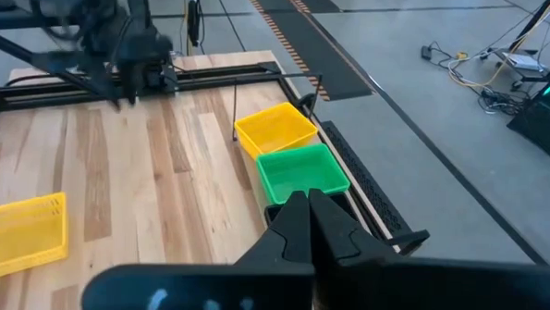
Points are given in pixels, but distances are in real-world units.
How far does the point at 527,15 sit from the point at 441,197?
12.917ft

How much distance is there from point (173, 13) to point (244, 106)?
8.687 ft

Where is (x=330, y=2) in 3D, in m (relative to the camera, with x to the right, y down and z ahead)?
(0.684, -1.883, 3.665)

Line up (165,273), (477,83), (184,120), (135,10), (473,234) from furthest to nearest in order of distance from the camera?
(477,83), (473,234), (184,120), (135,10), (165,273)

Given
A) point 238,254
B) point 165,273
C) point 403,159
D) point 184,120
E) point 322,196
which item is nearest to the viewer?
point 165,273

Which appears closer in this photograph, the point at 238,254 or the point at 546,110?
the point at 238,254

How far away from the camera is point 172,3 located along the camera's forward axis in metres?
3.120

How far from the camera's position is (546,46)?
3211mm

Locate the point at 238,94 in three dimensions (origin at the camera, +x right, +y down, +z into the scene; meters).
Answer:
(-0.110, -0.178, 0.887)

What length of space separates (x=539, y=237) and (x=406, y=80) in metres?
1.528

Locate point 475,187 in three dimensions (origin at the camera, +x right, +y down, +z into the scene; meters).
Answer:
(1.300, 0.210, 1.937)

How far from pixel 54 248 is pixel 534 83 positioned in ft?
12.205

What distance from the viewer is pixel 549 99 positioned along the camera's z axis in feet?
7.226

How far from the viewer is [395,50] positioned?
120.05 inches

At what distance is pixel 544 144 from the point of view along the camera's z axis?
2266 mm

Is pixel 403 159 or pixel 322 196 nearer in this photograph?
pixel 322 196

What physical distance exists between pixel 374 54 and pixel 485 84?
1.065 m

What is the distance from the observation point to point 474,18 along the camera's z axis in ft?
12.744

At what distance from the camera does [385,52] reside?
9.818 ft

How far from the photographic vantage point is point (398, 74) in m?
2.742

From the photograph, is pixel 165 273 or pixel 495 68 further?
pixel 495 68

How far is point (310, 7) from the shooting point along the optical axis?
3477 mm

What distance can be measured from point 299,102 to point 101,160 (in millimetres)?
523
